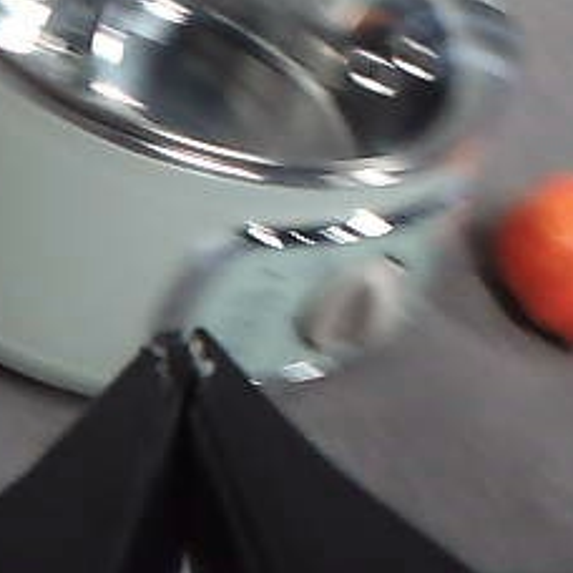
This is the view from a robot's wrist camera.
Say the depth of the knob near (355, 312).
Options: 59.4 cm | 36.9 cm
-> 36.9 cm
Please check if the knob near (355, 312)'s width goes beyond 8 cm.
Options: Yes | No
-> No
